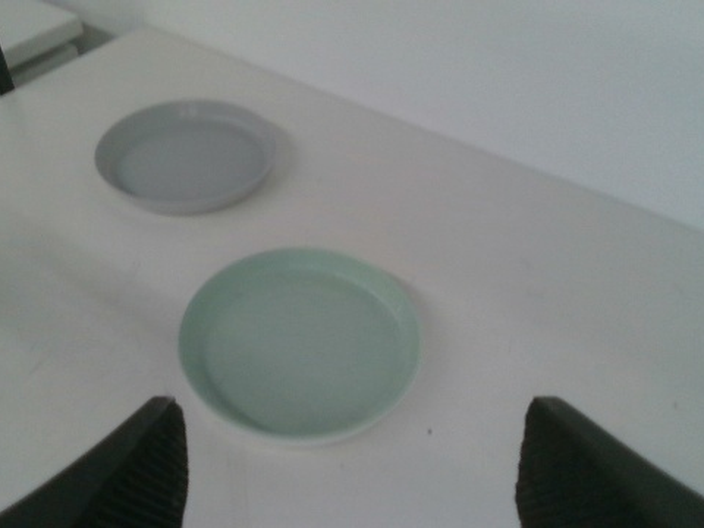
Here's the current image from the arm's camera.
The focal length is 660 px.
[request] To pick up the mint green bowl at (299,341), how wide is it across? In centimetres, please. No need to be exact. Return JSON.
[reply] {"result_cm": 18}
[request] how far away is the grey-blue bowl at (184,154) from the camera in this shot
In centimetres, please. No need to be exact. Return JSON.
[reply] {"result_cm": 71}
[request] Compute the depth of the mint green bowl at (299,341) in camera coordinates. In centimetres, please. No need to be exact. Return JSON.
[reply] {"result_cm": 52}
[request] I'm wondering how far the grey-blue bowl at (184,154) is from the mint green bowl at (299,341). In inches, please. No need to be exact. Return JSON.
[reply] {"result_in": 11}
